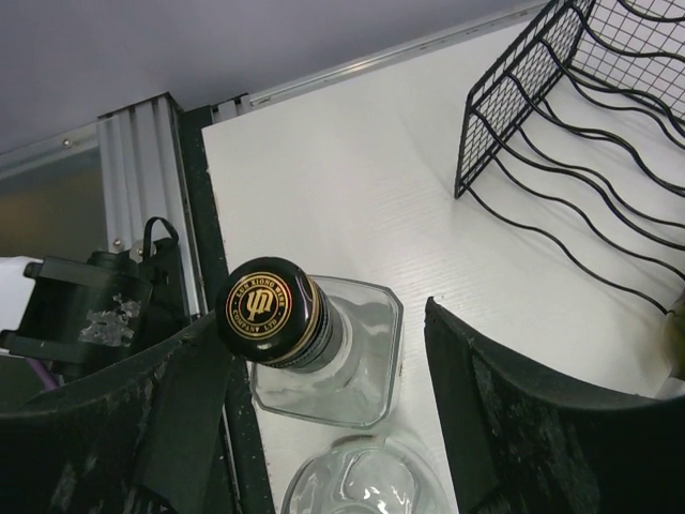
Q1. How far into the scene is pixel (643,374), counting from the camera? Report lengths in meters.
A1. 0.34 m, roughly.

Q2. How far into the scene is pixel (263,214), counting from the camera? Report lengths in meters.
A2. 0.44 m, roughly.

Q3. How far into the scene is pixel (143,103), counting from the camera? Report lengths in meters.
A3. 0.50 m, roughly.

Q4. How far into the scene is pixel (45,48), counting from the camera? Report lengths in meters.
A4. 0.41 m, roughly.

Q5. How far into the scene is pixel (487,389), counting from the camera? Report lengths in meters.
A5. 0.09 m, roughly.

